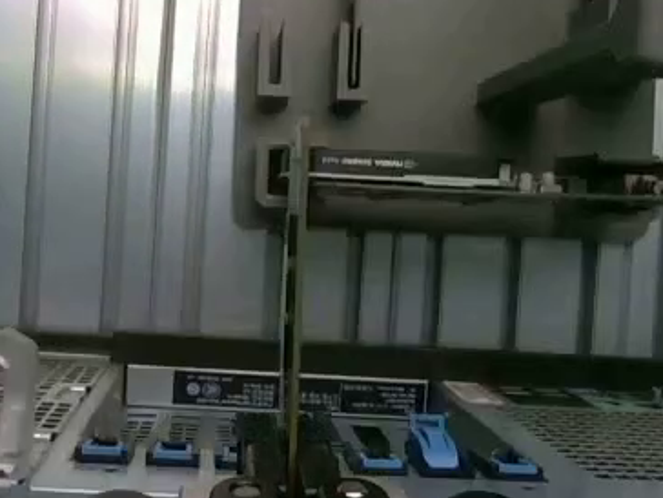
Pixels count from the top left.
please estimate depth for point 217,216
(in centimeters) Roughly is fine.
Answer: It's roughly 35 centimeters from the lens.
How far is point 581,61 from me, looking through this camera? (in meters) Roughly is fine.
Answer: Roughly 0.26 meters.
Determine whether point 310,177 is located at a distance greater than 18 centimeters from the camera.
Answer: Yes
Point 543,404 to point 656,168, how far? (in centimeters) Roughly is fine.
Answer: About 11 centimeters.
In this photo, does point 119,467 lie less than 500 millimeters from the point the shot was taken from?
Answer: Yes
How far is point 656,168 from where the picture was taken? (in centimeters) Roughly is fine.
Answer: Point 656,168 sits about 31 centimeters away.
